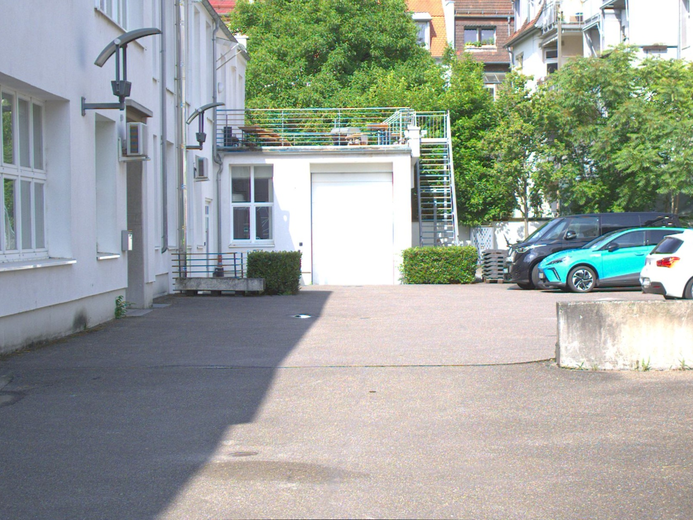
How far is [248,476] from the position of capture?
359 inches

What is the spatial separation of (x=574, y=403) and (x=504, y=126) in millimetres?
43640

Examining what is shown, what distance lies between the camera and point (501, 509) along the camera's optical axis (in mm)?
7850

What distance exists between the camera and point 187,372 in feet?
49.1

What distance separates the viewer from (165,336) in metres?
19.7

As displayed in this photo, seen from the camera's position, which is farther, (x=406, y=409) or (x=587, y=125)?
(x=587, y=125)

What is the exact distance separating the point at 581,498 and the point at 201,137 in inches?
1199

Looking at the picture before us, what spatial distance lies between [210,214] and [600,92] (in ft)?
51.8

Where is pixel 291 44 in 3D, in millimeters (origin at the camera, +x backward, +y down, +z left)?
(-73879, -10652, 2724)

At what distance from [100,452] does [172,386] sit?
3748 millimetres

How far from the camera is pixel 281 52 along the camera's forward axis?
7167cm

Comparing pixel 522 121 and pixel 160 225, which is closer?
pixel 160 225

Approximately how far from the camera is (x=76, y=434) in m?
11.1

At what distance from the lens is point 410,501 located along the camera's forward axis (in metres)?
8.19

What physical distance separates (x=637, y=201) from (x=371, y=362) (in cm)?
3798

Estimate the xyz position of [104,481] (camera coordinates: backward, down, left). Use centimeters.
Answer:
(-896, 133, 146)

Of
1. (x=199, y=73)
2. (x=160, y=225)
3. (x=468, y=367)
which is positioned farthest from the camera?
(x=199, y=73)

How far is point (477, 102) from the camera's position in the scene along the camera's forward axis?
55028mm

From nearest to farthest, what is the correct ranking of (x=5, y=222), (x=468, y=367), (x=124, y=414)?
(x=124, y=414) → (x=468, y=367) → (x=5, y=222)

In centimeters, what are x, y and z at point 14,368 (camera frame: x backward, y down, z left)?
(-1523, 111, 341)

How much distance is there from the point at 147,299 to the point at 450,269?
53.1ft

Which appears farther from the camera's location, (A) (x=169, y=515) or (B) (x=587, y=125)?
(B) (x=587, y=125)

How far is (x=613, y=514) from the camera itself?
7545 millimetres
